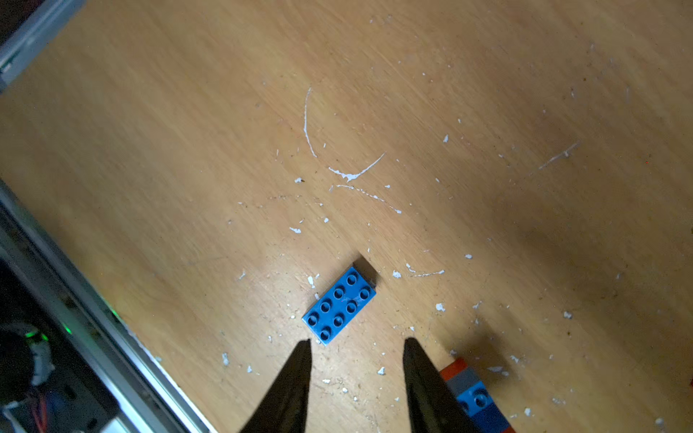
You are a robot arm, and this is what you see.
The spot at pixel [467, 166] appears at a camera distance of 23.1 centimetres.
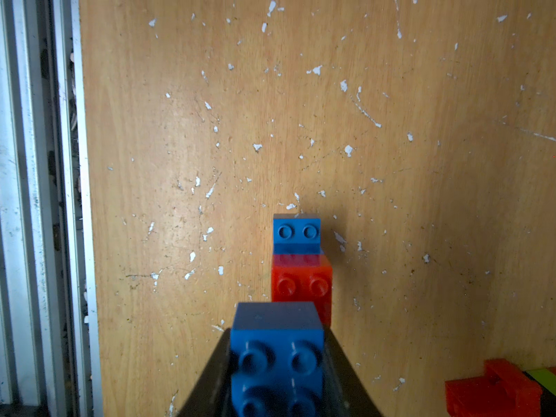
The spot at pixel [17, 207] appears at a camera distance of 20.8 centimetres.
